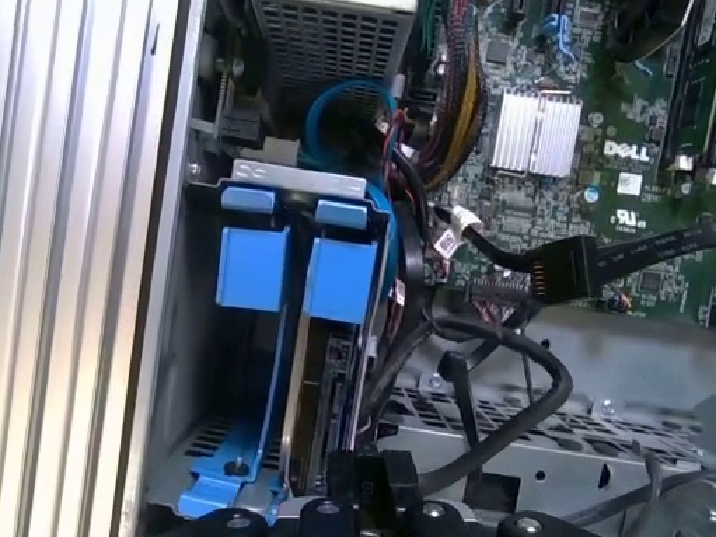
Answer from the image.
Question: Of the disk seen at (325,394) and the spot at (86,446), which sits deeper in the scene?
Answer: The spot at (86,446) sits farther back.

Question: In terms of distance from the camera, does the black plug seen at (376,481) exceed the spot at (450,264)?
Answer: No

Question: Tell me the distance between the disk seen at (325,394) and the black plug seen at (376,481).
Answer: Straight line: 4.6 cm.

Question: camera distance: the spot at (259,11) less than the spot at (143,133)?
Answer: Yes

Question: Which of the two, the spot at (240,436) or the spot at (259,104), is further from the camera?
Answer: Looks like the spot at (240,436).

Question: Estimate depth: the spot at (472,66).
Answer: Approximately 24.3 cm.

Question: Checking: how far is the spot at (450,264) from the spot at (86,446)?
Answer: Around 25.2 cm.

